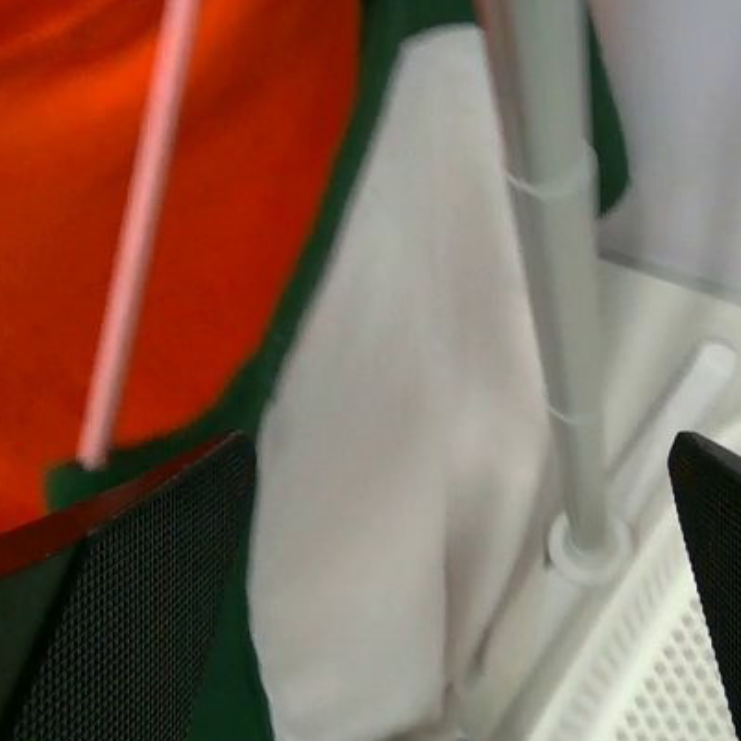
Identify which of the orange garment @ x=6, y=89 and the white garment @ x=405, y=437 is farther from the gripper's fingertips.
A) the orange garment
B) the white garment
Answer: A
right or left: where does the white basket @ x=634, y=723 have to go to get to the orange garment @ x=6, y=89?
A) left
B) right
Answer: A
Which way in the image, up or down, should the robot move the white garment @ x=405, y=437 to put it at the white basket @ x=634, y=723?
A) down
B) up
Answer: A
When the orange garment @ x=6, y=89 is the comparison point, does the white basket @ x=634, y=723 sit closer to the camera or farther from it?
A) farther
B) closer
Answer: A
